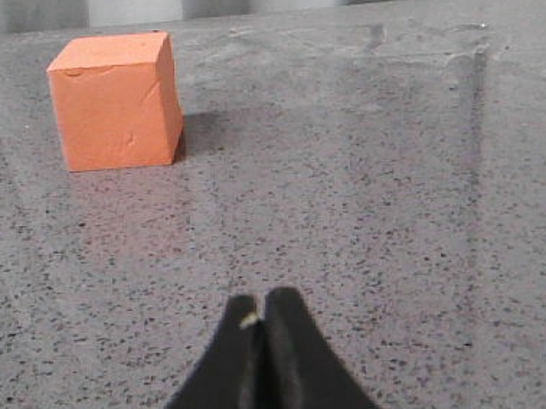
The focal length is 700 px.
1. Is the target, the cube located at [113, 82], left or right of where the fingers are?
Left.
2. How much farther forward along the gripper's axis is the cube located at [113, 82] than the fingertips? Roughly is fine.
Around 26 cm.
